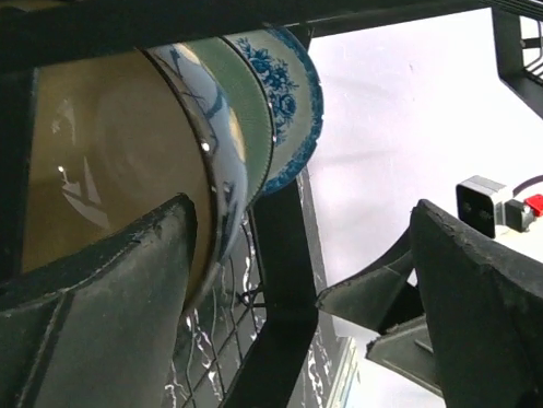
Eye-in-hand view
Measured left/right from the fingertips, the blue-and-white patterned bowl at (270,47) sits 0.9 inches left.
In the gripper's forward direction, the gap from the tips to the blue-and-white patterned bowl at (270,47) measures 6.4 inches.
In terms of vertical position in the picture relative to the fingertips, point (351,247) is further down.
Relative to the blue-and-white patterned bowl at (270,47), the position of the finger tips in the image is lower.
